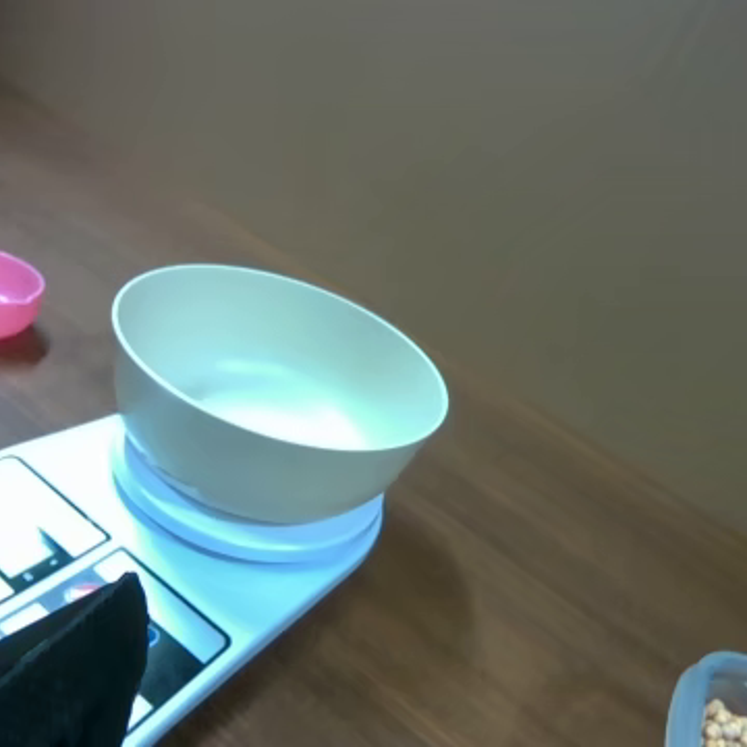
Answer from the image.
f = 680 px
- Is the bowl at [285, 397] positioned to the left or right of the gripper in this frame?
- Left.
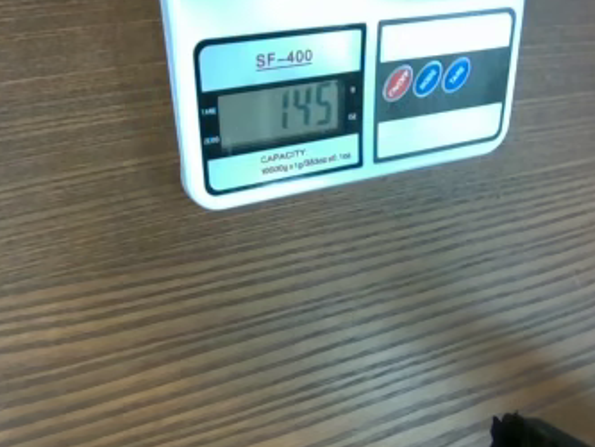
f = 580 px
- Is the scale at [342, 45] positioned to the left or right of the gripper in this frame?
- Right.
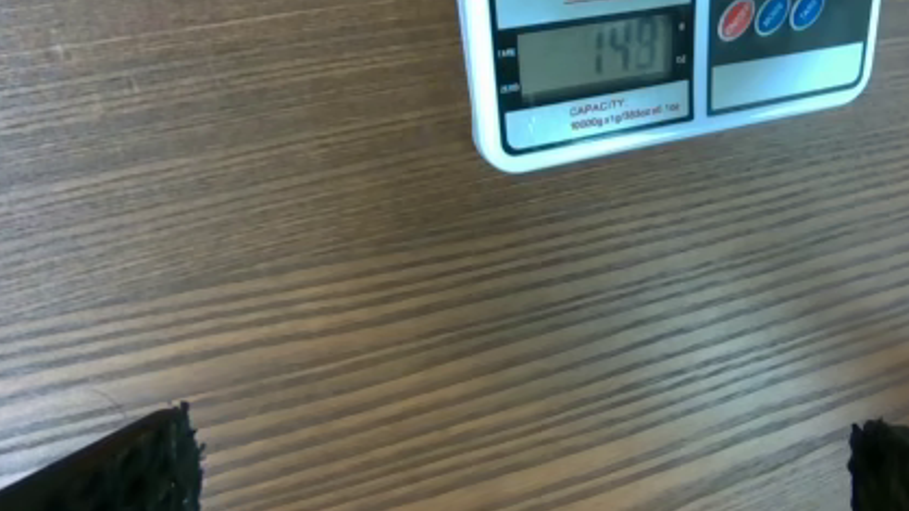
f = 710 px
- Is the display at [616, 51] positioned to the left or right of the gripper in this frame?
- Right.
